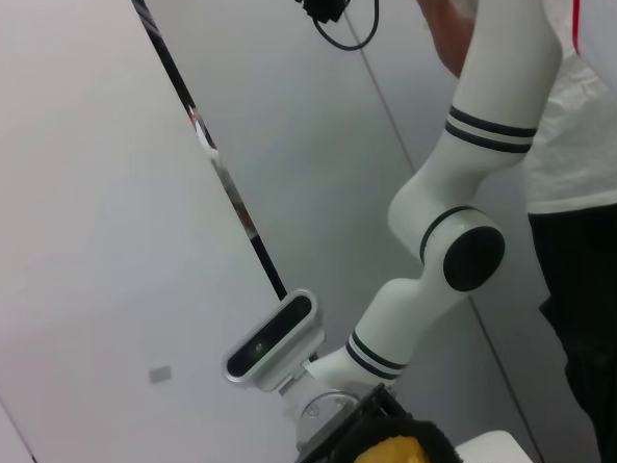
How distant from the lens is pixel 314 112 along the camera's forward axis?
1.360 metres

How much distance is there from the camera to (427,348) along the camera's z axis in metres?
1.448

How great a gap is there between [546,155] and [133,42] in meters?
0.625

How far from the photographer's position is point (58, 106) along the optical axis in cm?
81.8

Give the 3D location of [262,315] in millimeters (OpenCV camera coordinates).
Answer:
(-64, 119, 889)

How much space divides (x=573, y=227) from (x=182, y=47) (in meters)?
0.826

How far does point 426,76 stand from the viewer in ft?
4.558

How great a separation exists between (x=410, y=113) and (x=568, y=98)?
20.16 inches

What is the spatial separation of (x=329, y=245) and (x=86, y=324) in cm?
65.4

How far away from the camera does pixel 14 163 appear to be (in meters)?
0.805

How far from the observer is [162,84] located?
85.1cm

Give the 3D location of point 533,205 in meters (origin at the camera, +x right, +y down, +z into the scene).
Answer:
(0.369, -0.043, 1.052)

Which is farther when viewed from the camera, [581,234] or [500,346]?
[500,346]

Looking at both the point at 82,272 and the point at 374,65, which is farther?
the point at 374,65

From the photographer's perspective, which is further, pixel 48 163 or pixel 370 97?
pixel 370 97

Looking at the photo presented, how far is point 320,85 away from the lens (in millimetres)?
1360

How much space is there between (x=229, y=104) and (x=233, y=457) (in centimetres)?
73.6

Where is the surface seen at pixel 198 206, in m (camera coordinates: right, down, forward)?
(-0.151, -0.034, 0.865)

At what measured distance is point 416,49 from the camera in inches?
54.41

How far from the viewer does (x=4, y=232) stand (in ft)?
2.636

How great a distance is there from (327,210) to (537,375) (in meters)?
0.638
